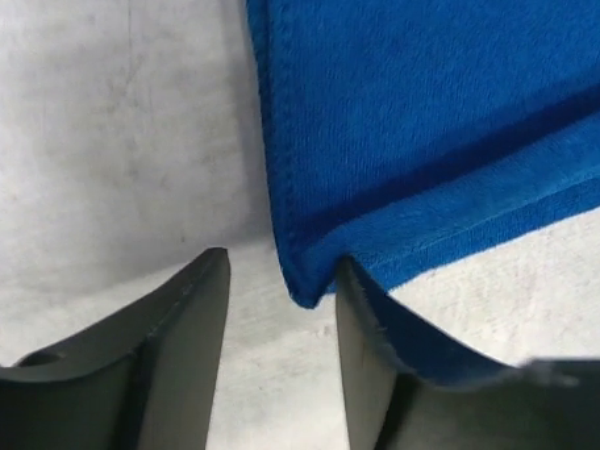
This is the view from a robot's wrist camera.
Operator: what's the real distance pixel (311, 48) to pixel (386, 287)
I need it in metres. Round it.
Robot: about 0.09 metres
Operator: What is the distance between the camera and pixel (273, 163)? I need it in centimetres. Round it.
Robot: about 14 centimetres
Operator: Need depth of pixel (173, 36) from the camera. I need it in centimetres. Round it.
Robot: about 12 centimetres
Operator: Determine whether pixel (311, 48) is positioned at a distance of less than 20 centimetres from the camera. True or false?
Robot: true
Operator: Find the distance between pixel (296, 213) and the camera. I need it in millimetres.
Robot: about 154 millimetres
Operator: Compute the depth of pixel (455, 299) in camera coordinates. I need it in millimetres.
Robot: about 215 millimetres
